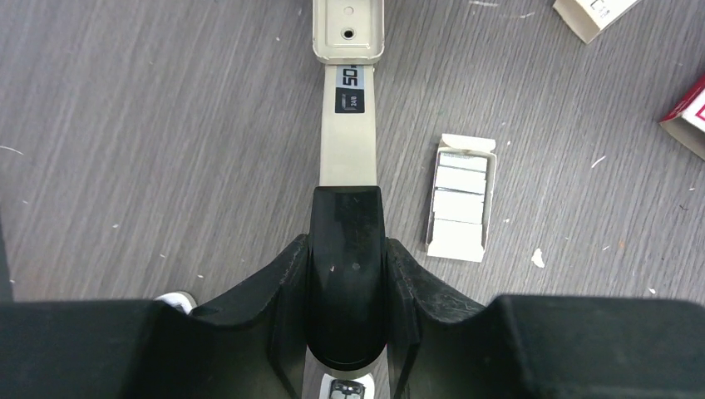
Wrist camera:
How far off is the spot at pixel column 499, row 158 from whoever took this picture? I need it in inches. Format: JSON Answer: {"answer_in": 8.2}
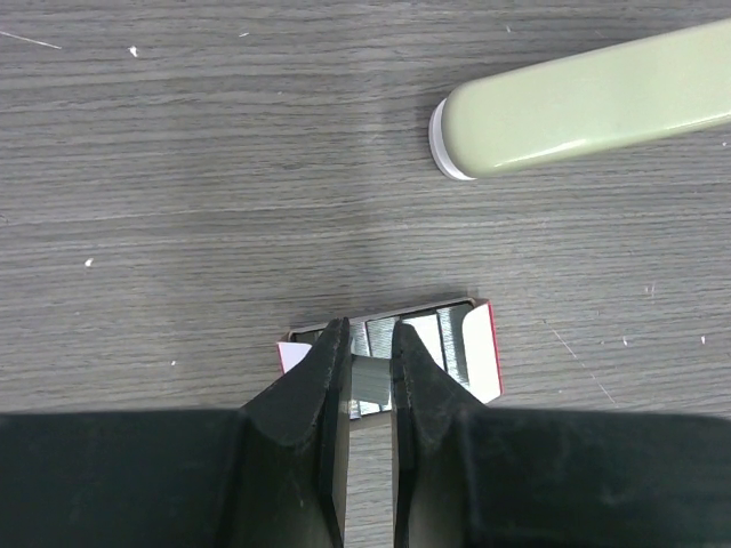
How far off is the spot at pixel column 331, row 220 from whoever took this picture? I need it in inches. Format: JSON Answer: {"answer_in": 7.0}
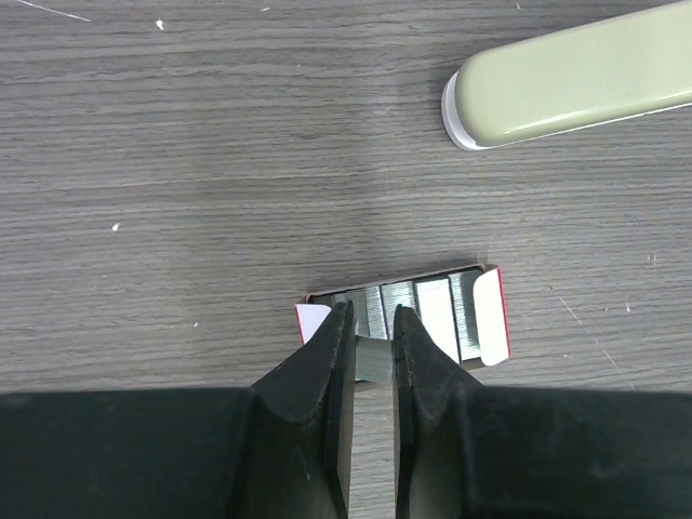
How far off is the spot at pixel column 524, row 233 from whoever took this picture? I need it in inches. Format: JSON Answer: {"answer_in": 7.1}
